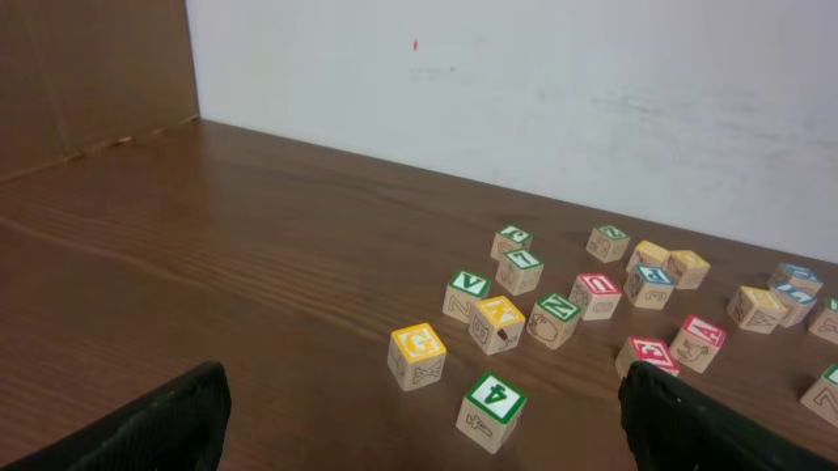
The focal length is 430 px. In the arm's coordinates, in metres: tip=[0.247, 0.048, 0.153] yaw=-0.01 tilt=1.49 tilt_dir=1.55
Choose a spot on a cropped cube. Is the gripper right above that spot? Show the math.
Cropped cube: pixel (495, 327)
Spot straight below the gripper: below the image
Offset right in the image ≈ 0.075 m
Offset up in the image ≈ 0.172 m
Image right, in the arm's axes = (cos(yaw), sin(yaw)) = (cos(-0.01), sin(-0.01)) = (1.000, -0.010)
Image up, in the arm's axes = (-sin(yaw), cos(yaw)) = (0.010, 1.000)
Move = offset right × image right + offset up × image up = 0.075 × (1.000, -0.010) + 0.172 × (0.010, 1.000) = (0.077, 0.171) m
Target = tip + move = (0.247, 0.048) + (0.077, 0.171) = (0.324, 0.219) m
Length of the move = √(0.077² + 0.171²) = 0.188 m
Lined up (within 0.02 m)? 0.188 ≥ 0.02, so no
